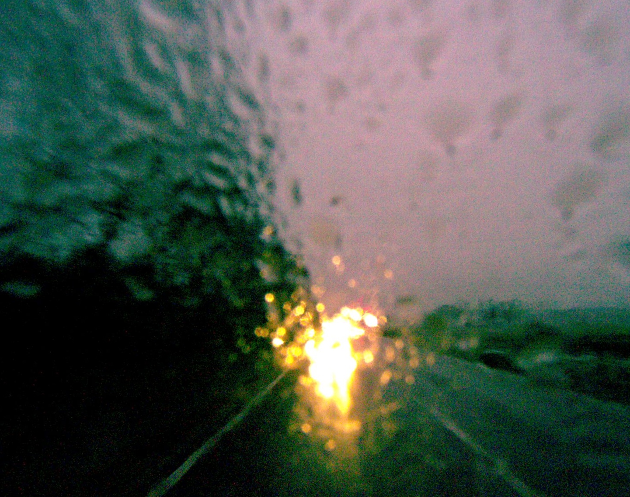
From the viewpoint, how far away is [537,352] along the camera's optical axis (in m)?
33.7

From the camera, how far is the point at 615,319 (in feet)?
7.17

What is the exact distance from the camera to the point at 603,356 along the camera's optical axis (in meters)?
28.5

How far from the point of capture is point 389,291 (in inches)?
103

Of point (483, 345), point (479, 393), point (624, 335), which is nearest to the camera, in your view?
point (479, 393)

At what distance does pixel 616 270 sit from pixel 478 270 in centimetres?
79

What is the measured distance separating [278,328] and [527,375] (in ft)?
132

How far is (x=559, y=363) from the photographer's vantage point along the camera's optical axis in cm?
2394

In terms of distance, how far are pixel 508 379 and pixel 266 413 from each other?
7.94 metres

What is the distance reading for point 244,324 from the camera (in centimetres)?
3306

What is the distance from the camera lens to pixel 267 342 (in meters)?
36.4

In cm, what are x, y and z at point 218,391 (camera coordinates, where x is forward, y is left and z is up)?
(1092, 278, -406)

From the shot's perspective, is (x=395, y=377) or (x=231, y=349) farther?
(x=231, y=349)

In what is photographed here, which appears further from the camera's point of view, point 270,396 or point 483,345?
point 483,345

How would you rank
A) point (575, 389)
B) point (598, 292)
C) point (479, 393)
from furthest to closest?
point (575, 389) → point (479, 393) → point (598, 292)

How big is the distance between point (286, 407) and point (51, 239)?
10.8 m

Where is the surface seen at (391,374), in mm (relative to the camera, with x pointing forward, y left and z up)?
(12157, -2441, -3994)

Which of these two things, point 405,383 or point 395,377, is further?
point 395,377

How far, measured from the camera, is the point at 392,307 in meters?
2.63

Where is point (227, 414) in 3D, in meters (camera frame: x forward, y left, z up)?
(7.71, 1.81, -3.35)

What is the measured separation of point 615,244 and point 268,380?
11636 mm

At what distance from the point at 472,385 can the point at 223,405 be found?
21.0 feet

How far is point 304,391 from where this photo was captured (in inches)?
363
